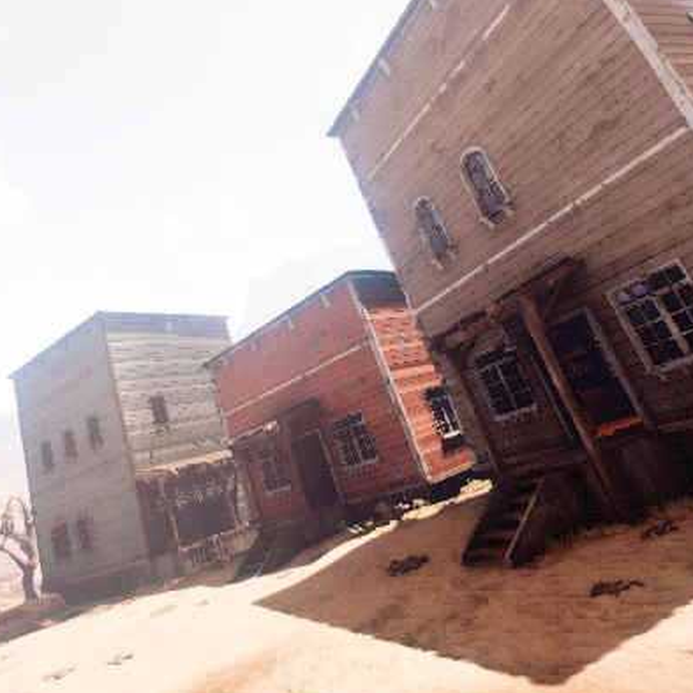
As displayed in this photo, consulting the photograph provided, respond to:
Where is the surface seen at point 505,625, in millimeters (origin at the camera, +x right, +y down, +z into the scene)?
(1605, 2890, 6819)

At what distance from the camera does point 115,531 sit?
76.0ft

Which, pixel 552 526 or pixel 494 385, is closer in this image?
pixel 552 526

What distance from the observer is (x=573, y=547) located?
30.2 ft

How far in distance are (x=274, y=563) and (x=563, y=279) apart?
10.4 m

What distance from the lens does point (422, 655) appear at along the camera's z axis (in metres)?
6.66

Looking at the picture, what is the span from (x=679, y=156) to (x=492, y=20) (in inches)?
183

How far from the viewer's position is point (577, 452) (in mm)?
10888

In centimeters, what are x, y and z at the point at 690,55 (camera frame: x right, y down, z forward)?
(550, -476, 949)

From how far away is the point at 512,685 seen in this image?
5.43 m

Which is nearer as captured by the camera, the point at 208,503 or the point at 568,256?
the point at 568,256

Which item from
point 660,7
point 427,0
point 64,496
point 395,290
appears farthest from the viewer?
point 64,496

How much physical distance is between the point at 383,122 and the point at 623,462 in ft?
31.8

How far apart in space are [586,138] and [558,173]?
2.70 feet

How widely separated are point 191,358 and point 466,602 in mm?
21558

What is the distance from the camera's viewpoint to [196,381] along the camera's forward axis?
2724 centimetres

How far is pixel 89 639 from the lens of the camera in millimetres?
14157

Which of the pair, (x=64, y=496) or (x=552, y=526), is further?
(x=64, y=496)

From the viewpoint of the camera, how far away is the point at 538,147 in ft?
36.5

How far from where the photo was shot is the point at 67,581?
24762 millimetres

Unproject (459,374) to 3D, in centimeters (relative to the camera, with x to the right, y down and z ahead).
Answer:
(214, 48, 1185)

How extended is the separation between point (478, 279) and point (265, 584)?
28.5 feet

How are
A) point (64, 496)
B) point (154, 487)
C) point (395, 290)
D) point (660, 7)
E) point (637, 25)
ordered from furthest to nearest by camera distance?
point (64, 496) → point (154, 487) → point (395, 290) → point (660, 7) → point (637, 25)
